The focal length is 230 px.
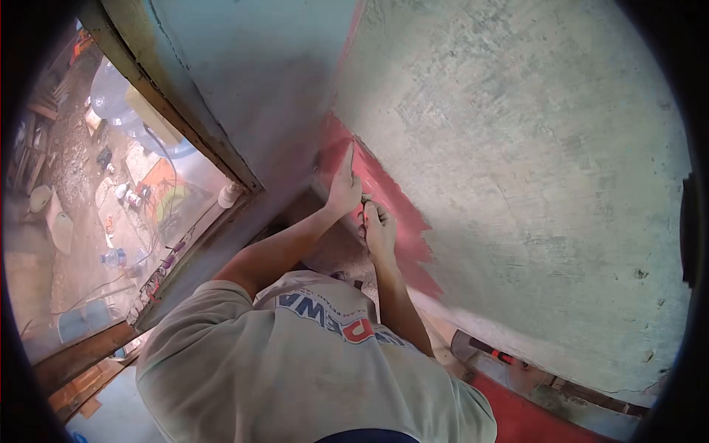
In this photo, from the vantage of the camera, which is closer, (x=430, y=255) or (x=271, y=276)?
(x=271, y=276)

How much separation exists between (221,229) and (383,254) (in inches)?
22.58

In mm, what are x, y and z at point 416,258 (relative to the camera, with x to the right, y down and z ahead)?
(230, 99, 792)

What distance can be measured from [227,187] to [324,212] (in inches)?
13.85

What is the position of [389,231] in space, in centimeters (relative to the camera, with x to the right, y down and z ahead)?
(7.7, 0.3, 46.9)

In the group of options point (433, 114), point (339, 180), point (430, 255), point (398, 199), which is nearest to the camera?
point (433, 114)

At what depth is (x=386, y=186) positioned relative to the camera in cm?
59.5

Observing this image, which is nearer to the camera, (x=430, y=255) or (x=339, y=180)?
(x=339, y=180)

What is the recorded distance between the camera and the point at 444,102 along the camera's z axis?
261 mm

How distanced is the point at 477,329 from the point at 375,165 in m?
0.77

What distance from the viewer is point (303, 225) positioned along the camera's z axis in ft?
1.42

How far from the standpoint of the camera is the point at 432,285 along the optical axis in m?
0.87

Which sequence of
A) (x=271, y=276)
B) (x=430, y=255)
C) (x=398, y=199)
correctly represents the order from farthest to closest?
1. (x=430, y=255)
2. (x=398, y=199)
3. (x=271, y=276)

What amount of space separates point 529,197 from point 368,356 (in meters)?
0.30

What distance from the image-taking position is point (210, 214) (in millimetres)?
646

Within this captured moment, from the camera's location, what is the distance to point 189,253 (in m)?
0.64

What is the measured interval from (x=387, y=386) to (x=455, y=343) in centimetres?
165.1

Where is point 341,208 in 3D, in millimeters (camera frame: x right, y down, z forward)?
(-22, -45, 469)

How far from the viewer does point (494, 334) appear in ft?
2.17

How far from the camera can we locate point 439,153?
1.149 ft

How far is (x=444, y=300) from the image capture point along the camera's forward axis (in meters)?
0.88

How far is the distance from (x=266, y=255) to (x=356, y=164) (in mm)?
391
